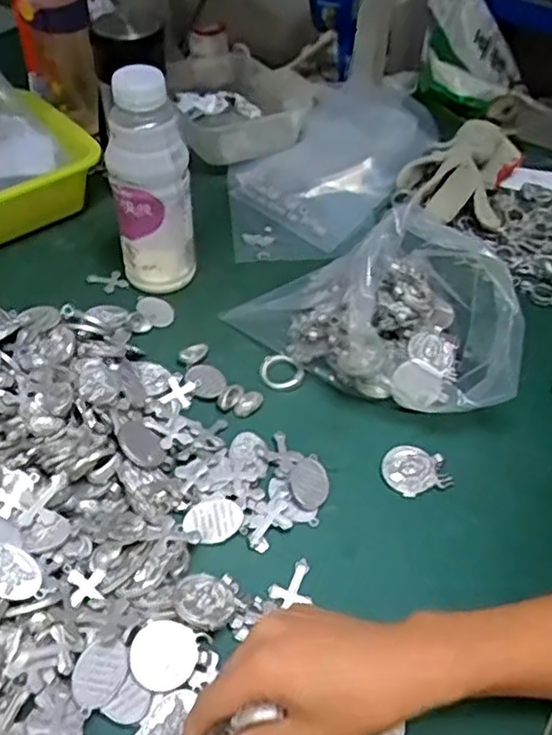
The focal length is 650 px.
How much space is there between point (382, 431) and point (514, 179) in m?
0.41

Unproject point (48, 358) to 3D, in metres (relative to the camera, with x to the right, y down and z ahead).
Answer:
(-0.177, -0.007, 0.502)

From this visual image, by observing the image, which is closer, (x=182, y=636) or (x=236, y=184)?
(x=182, y=636)

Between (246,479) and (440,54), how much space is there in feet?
4.98

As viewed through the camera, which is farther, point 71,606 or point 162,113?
point 162,113

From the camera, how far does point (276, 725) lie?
319mm

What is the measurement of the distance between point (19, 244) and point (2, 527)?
35.2 centimetres

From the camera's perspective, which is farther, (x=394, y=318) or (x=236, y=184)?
(x=236, y=184)

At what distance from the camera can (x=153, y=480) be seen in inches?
17.83

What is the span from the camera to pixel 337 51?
1959 mm

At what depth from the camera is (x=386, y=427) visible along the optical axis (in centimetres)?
51.9

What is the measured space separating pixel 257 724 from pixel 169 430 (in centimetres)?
22.5

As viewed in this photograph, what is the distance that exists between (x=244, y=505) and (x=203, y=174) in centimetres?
42.9

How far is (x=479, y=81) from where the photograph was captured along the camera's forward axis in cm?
166.6

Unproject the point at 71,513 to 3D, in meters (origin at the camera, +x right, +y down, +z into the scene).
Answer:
(-0.138, 0.099, 0.436)

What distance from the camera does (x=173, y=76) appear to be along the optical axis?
91.6 cm

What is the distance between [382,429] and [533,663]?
0.723ft

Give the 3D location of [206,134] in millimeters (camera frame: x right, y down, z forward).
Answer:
(-78, -262, 734)

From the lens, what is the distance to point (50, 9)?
2.264ft

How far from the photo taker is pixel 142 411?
498mm

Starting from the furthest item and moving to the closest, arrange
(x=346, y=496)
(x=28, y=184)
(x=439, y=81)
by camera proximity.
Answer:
(x=439, y=81) → (x=28, y=184) → (x=346, y=496)

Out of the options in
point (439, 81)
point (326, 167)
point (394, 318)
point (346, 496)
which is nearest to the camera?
point (346, 496)

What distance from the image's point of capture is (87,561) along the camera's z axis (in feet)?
1.40
